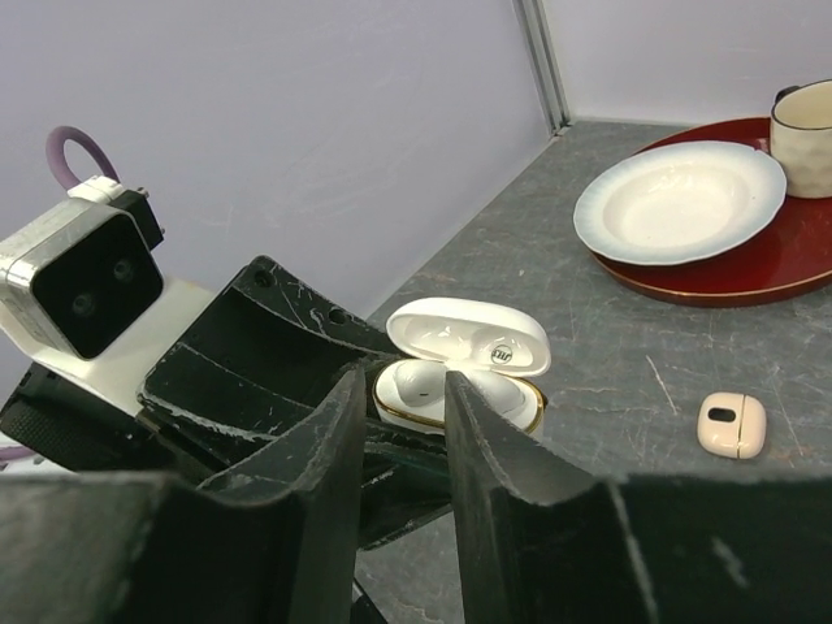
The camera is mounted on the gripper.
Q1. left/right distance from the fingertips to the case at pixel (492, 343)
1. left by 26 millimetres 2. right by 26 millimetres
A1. 2

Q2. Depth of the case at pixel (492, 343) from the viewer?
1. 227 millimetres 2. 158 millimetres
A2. 2

